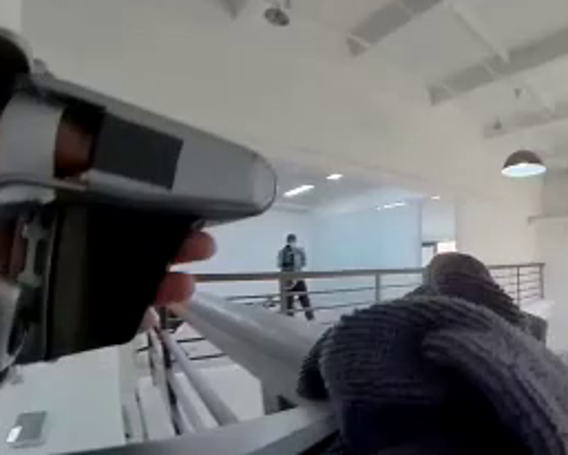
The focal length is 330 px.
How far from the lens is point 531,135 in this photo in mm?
3597

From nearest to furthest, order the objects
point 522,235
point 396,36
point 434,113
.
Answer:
point 396,36 < point 434,113 < point 522,235

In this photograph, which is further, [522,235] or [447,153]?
[522,235]

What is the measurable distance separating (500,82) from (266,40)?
2.41 meters

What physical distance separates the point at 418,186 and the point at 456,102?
1.18 meters

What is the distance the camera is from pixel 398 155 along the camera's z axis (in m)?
3.41

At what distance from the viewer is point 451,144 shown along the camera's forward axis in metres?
3.72

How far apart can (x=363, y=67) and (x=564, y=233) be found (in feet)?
14.66

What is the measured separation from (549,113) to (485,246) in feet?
6.80

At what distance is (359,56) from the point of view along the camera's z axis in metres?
3.03

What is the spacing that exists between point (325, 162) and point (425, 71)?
150.4cm

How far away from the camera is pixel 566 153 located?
3.51 m

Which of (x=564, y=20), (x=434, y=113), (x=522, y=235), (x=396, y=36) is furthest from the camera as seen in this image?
(x=522, y=235)

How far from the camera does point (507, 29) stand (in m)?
2.24

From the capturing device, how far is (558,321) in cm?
425.3

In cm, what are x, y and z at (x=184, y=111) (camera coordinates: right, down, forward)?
(-78.5, -86.0, 264.5)

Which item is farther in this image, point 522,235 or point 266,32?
point 522,235

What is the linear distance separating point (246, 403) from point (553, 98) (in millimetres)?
4326

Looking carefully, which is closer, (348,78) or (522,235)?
(348,78)

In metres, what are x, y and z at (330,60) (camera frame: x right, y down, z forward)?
(0.351, -1.605, 3.090)

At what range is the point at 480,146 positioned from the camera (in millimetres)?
3925

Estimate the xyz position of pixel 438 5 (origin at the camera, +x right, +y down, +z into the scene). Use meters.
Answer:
(1.015, -1.744, 2.102)

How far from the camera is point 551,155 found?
12.319 feet
